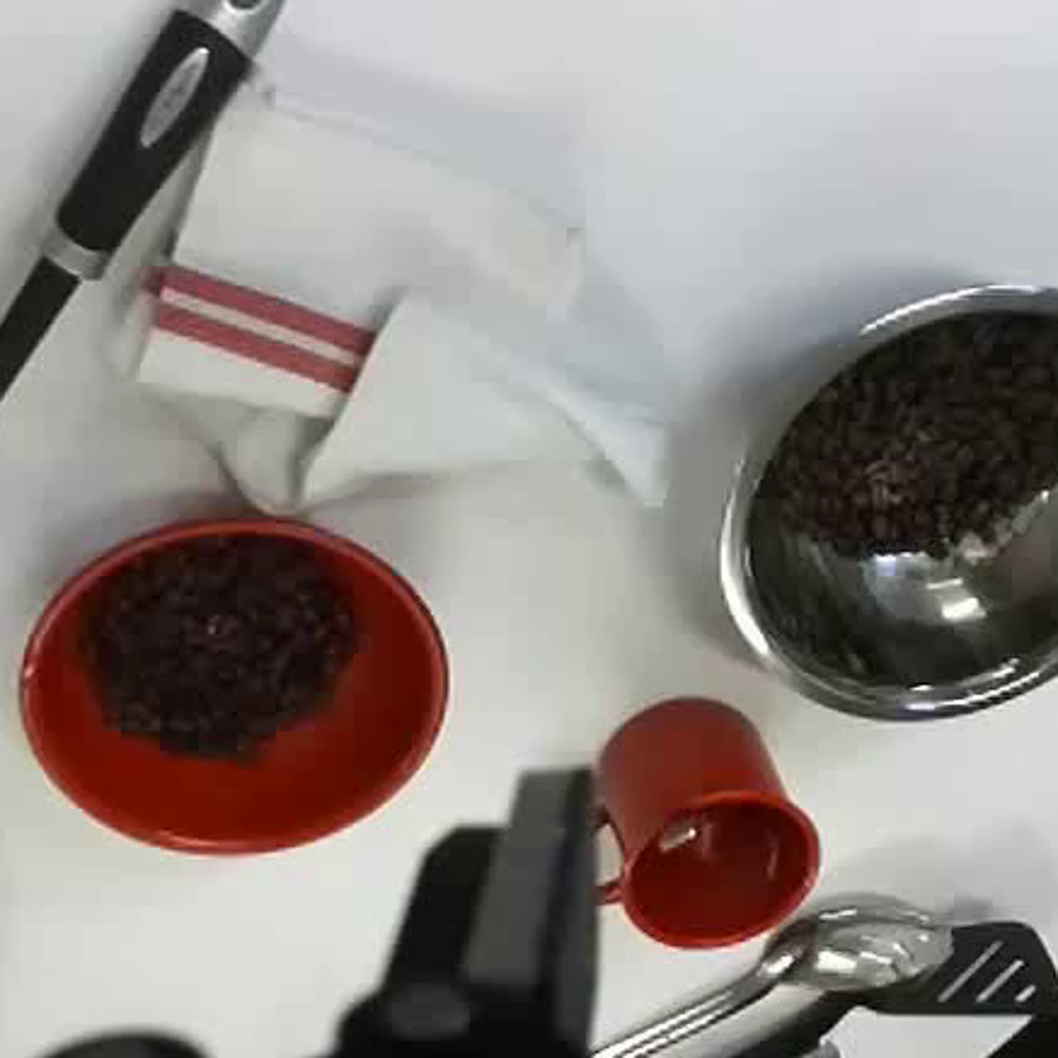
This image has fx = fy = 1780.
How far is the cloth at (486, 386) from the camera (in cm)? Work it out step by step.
Physical size ≈ 19.6 cm
Opposite edges: (171, 257), (664, 460)
Apparent size = sqrt((664 - 171)^2 + (460 - 257)^2) = 533 px
Depth = focal length * physical size / apparent size = 1780 * 19.6 / 533 = 65.5 cm
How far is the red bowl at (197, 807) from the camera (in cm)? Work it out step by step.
Physical size ≈ 16.4 cm
Opposite edges: (20, 686), (446, 686)
Apparent size = 446 - 20 = 426 px
Depth = focal length * physical size / apparent size = 1780 * 16.4 / 426 = 68.5 cm
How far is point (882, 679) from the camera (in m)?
0.776
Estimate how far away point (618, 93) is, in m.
0.653
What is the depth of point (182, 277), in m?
0.641
